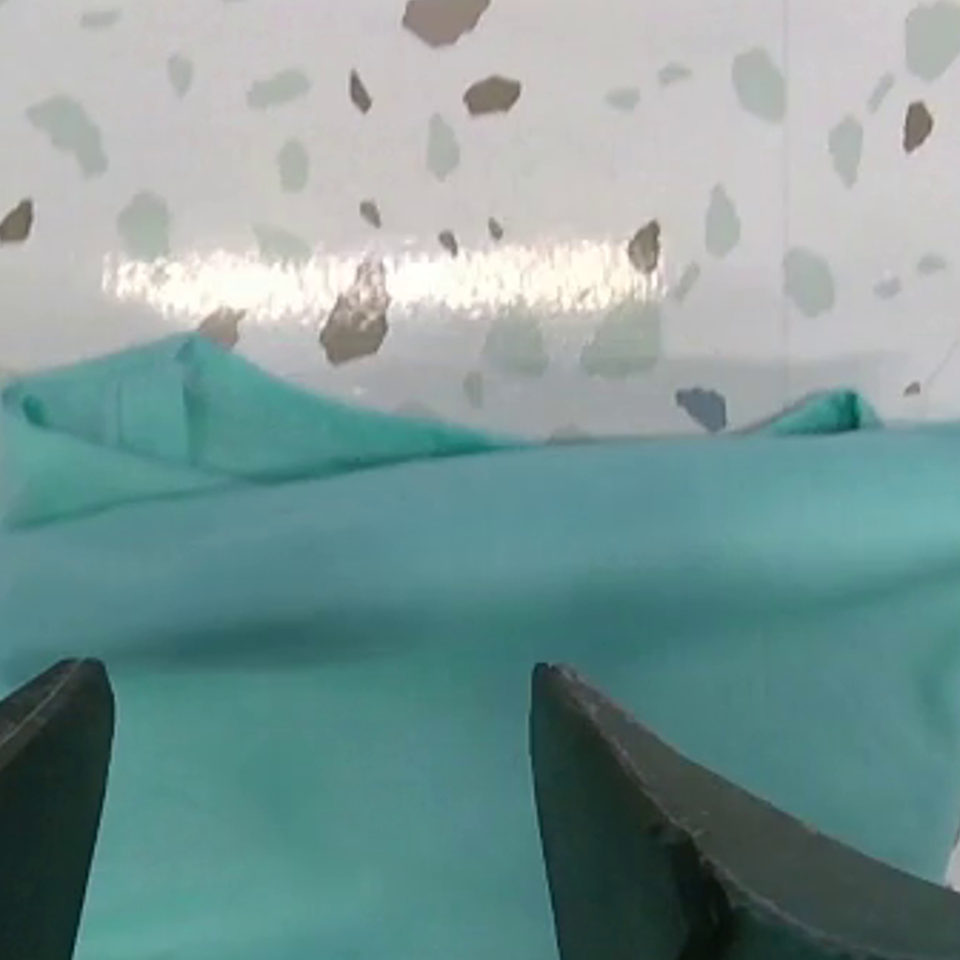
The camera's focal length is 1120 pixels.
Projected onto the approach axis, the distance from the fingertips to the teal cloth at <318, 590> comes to 53mm.
